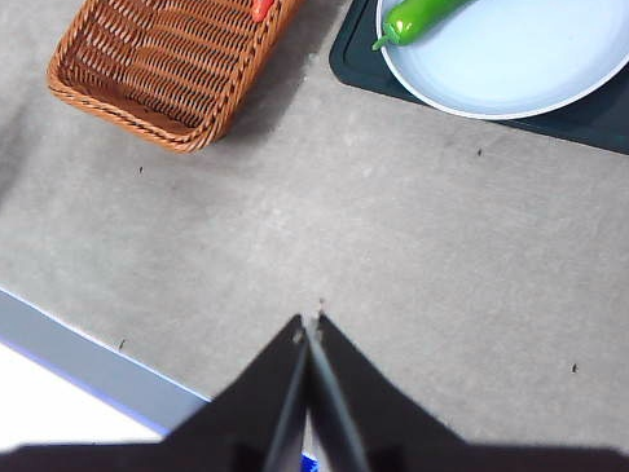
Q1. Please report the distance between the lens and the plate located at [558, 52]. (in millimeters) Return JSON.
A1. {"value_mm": 432}

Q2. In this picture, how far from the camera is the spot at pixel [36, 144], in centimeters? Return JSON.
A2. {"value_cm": 58.3}

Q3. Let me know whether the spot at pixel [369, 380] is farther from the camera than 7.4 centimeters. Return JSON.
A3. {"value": true}

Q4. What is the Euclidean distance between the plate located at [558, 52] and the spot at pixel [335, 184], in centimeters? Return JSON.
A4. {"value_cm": 19.3}

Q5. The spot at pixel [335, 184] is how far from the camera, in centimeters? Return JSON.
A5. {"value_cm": 47.1}

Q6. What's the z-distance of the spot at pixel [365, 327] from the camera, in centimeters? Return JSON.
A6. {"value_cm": 43.4}

